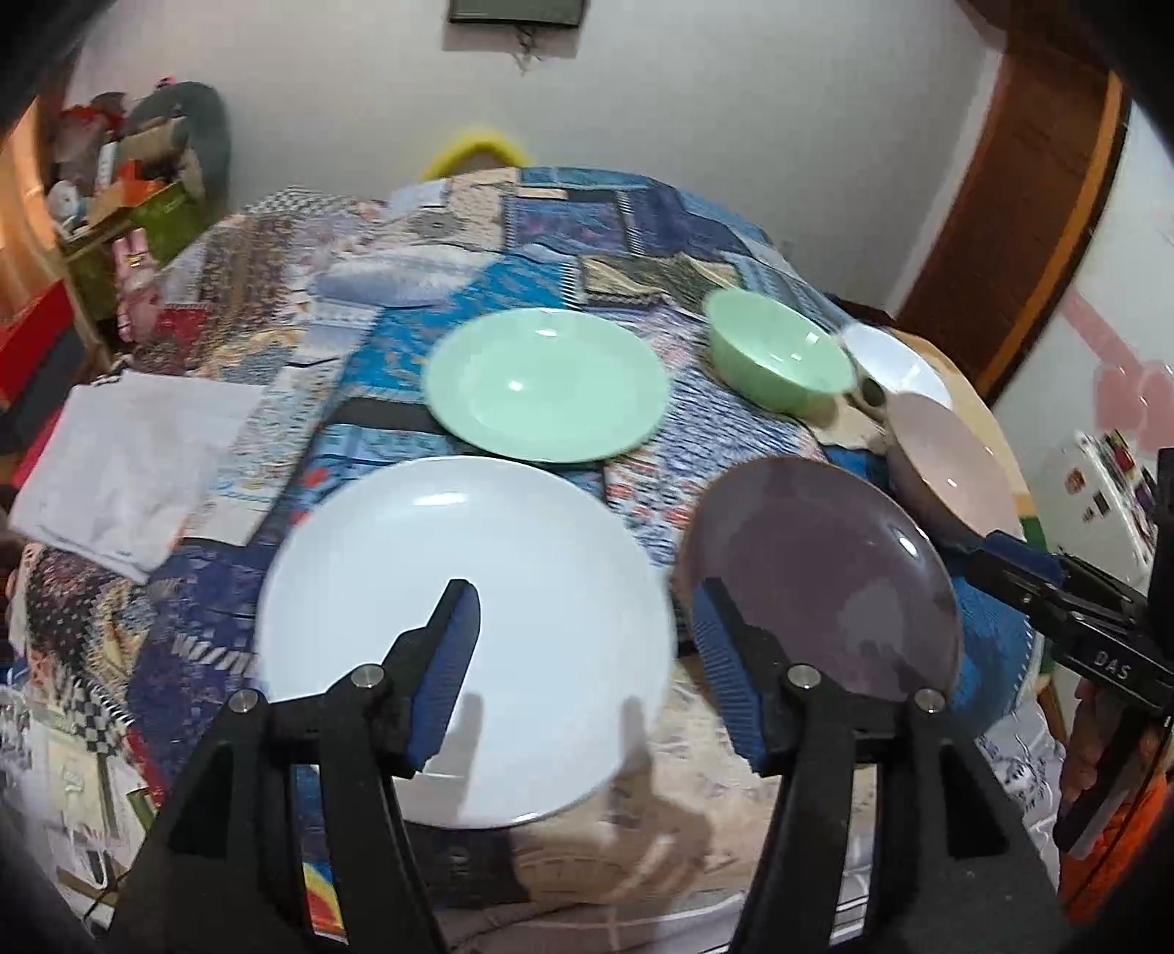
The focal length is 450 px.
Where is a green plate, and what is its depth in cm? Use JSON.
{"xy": [548, 385], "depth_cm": 32.8}
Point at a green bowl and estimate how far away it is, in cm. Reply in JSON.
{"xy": [768, 352], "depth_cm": 39.3}
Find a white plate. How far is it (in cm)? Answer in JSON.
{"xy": [572, 657], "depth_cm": 19.2}
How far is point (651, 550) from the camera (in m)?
0.24
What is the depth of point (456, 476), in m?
0.24
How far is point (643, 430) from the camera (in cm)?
29.7
